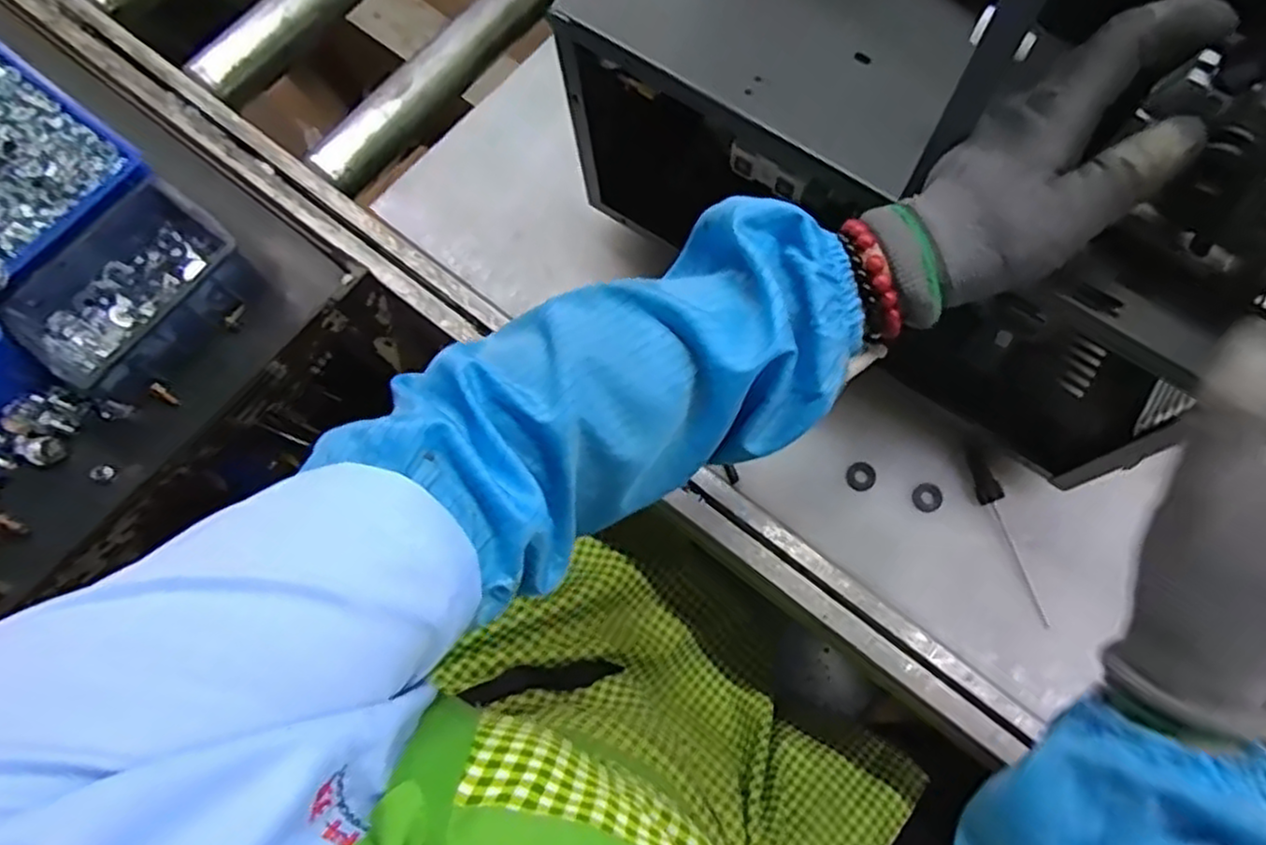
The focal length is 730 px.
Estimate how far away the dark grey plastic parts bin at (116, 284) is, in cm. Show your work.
Edges: (37, 360), (198, 206)
True size ≈ 16.1 cm
Size in the image = √((198 - 37)² + (360 - 206)²) = 223 px
Depth = focal length × true size / size in the image = 730 × 16.1 / 223 = 52.7 cm
